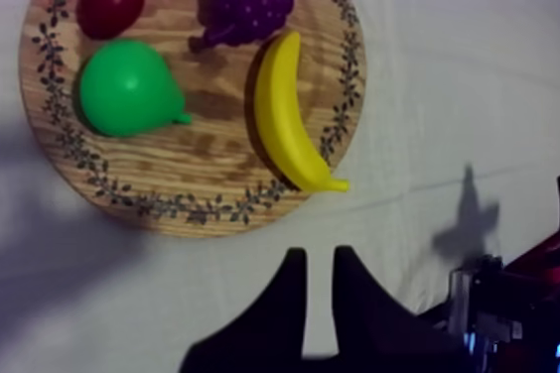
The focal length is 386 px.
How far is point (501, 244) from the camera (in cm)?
56.6
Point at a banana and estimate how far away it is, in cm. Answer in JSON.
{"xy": [283, 119], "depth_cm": 32.1}
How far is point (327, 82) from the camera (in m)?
0.372
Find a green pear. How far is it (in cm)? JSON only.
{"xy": [126, 88], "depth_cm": 23.8}
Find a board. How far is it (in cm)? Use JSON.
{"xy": [179, 194], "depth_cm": 30.7}
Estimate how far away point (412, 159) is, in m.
0.453
